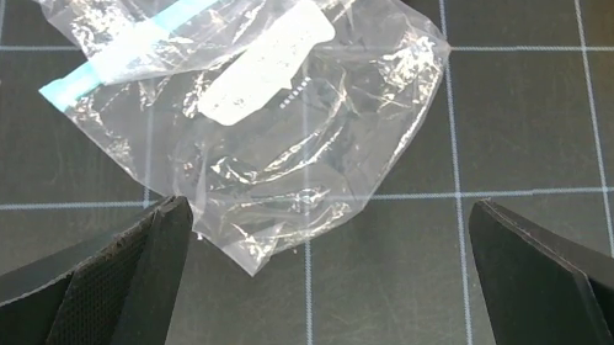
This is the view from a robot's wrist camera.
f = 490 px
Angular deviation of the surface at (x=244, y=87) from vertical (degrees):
87
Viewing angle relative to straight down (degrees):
10
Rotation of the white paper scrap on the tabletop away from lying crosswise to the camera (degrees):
44
